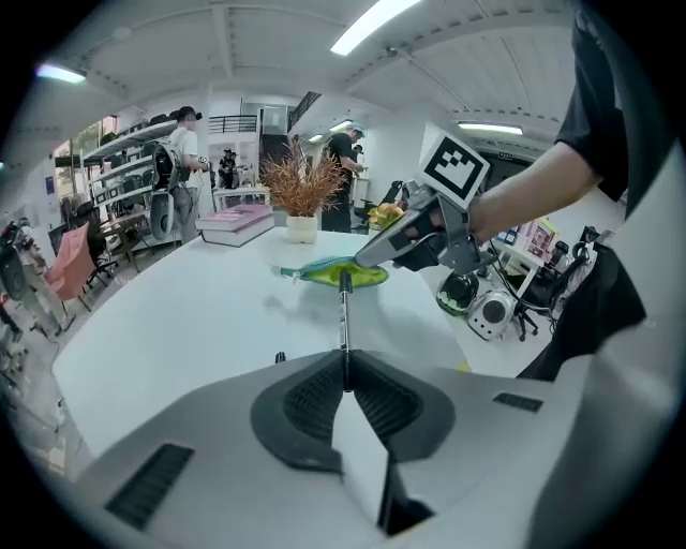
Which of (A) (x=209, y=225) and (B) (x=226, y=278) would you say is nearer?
(B) (x=226, y=278)

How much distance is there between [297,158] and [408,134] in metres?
3.306

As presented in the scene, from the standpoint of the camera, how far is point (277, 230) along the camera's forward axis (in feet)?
1.805

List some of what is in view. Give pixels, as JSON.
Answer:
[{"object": "slim black-and-silver pen", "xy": [344, 312]}]

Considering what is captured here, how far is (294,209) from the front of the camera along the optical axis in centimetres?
40.4

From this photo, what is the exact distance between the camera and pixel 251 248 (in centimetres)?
40.8

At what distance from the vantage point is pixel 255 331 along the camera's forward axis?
0.198 meters

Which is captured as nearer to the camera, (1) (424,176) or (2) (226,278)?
(1) (424,176)

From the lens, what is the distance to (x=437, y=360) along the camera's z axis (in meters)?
0.184

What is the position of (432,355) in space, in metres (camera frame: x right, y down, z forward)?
(0.121, 0.113, 0.191)

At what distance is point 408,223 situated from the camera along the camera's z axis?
172mm

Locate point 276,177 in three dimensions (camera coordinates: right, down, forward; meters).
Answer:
(-0.170, -0.239, 0.353)

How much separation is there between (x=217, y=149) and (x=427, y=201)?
5.274 metres

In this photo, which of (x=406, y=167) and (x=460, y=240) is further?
(x=406, y=167)

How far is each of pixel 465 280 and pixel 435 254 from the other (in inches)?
56.14

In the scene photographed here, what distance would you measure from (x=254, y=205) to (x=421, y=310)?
2.091ft

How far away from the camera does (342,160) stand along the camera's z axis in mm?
1305

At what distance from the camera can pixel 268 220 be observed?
53.2 cm
